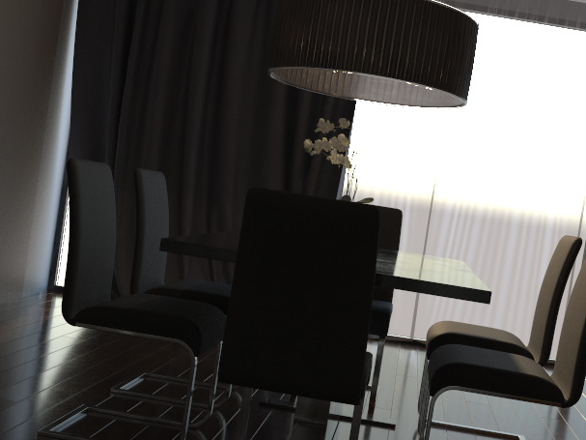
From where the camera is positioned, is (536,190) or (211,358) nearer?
(211,358)

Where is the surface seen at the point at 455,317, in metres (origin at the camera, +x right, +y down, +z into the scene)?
(1.18, 0.71, 6.08)

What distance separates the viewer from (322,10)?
304 cm

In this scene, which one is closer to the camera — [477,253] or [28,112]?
[28,112]

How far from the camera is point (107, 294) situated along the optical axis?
334 centimetres

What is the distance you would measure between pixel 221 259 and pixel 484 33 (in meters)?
3.95

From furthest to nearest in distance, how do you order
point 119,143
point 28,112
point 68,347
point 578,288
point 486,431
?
1. point 119,143
2. point 28,112
3. point 68,347
4. point 486,431
5. point 578,288

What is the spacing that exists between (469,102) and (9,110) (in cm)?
305

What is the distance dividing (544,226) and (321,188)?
5.38ft

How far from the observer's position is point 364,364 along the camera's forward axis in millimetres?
2360

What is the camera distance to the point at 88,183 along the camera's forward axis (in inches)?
122

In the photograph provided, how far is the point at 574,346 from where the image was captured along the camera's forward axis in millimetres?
2816

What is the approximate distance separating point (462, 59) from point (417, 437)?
162cm

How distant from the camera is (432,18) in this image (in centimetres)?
301

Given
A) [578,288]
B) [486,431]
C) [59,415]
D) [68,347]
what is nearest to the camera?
[578,288]

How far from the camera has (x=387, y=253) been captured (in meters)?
3.75

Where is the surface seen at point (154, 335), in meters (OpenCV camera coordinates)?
(-0.47, 0.39, 2.95)

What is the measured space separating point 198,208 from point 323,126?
2.98 meters

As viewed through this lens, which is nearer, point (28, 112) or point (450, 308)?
point (28, 112)

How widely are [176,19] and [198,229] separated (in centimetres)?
143

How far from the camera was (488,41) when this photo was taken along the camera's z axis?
235 inches

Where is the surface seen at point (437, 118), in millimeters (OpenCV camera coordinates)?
(1041, -728, 6040)

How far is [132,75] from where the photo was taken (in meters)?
5.91
